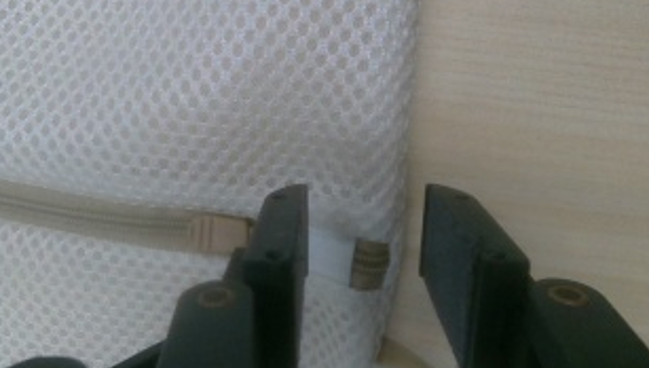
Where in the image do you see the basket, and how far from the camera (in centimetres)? The camera can't see the basket from here.
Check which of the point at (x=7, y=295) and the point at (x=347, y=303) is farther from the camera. the point at (x=7, y=295)
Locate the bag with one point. (x=256, y=92)
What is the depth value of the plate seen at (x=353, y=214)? The camera can't see the plate from here.
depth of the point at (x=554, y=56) around 12.3 centimeters
